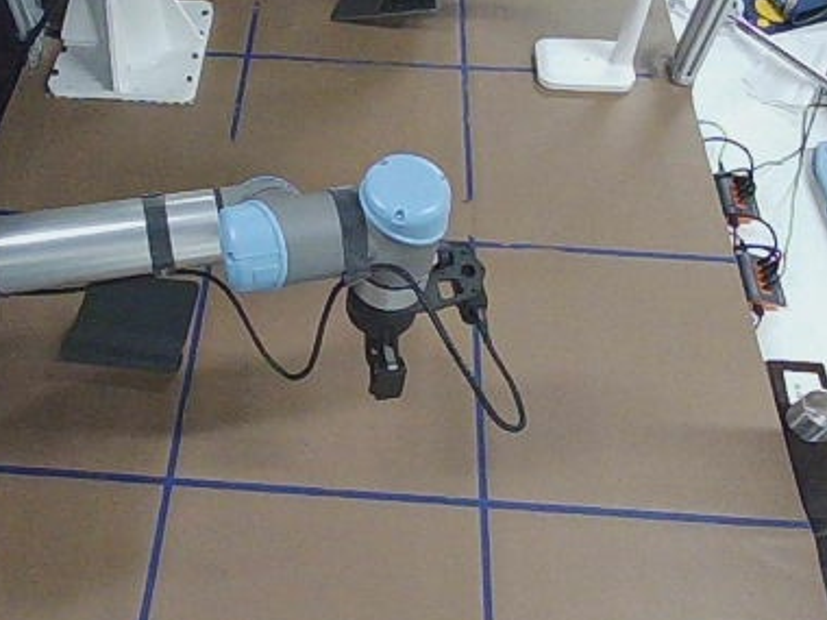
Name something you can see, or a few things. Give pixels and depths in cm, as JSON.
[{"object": "aluminium frame post", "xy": [712, 14], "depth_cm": 131.7}, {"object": "silver metal cylinder", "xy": [819, 416], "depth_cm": 108.2}]
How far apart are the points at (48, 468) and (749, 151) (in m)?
1.266
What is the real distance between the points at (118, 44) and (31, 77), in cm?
18.6
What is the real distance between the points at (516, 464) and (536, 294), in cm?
27.0
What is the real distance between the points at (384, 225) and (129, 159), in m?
0.789
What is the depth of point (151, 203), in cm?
76.8
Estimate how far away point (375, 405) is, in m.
1.084
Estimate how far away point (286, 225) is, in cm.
65.2
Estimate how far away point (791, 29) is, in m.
1.691
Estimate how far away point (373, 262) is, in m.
0.677
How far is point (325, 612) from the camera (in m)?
0.934
